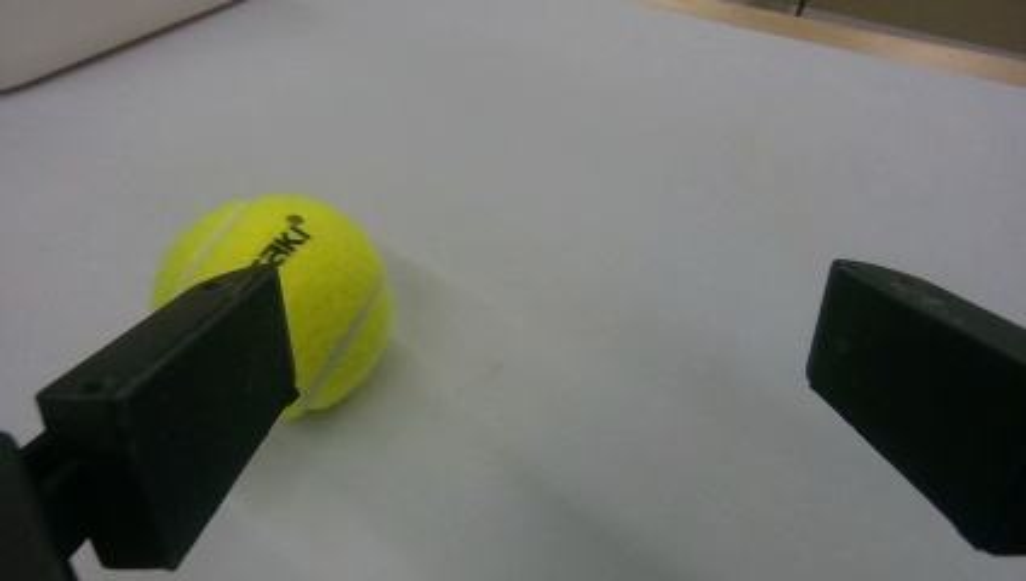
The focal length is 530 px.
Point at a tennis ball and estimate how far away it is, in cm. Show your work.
Location: (284, 231)
Opposite edges: (200, 219), (373, 366)
Apparent size = √((373 − 200)² + (366 − 219)²) = 227 px
True size ≈ 6.2 cm
Depth = focal length × true size ÷ apparent size = 530 × 6.2 ÷ 227 = 14.5 cm
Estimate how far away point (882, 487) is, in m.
0.159
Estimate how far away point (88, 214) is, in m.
0.244
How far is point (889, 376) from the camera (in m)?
0.076
